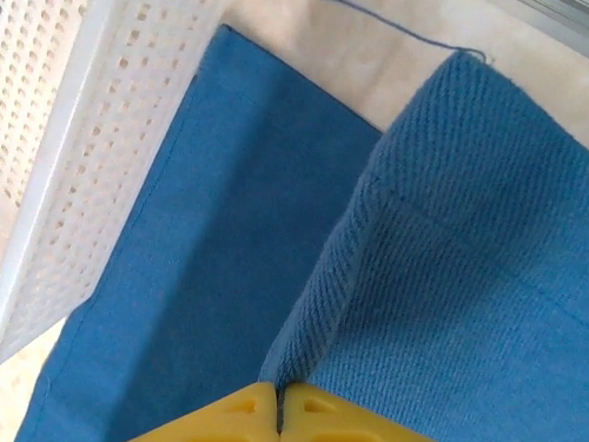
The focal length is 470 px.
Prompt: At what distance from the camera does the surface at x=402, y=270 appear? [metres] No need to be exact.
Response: Roughly 0.14 m.

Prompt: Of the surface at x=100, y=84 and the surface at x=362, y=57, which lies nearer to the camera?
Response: The surface at x=100, y=84 is closer to the camera.

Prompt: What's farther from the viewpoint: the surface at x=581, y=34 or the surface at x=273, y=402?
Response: Farther: the surface at x=581, y=34

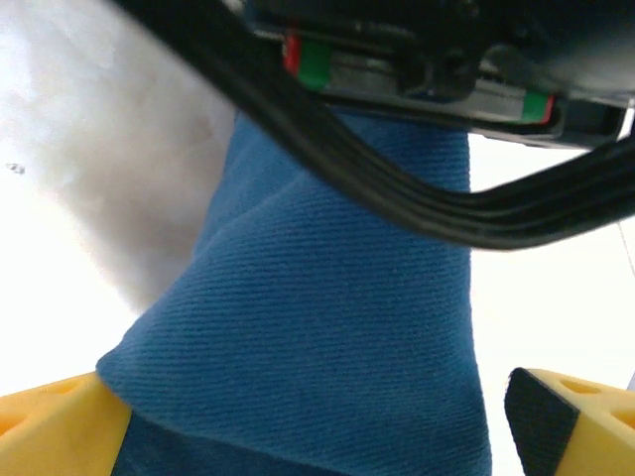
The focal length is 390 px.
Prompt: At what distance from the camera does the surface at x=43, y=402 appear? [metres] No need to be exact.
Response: Roughly 0.07 m.

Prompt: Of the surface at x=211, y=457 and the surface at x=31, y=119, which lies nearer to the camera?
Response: The surface at x=211, y=457 is closer to the camera.

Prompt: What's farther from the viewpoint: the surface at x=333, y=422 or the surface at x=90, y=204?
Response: Farther: the surface at x=90, y=204

